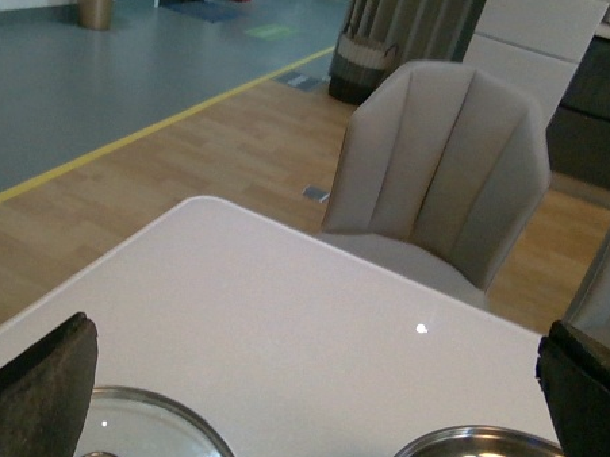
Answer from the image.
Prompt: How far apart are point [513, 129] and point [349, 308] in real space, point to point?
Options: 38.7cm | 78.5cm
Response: 78.5cm

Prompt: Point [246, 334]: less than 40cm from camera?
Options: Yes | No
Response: No

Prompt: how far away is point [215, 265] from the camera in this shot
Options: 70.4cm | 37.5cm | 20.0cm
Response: 70.4cm

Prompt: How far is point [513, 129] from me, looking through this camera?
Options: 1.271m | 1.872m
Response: 1.271m

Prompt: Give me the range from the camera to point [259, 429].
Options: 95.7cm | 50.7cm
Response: 50.7cm

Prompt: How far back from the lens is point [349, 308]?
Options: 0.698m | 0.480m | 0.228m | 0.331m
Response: 0.698m

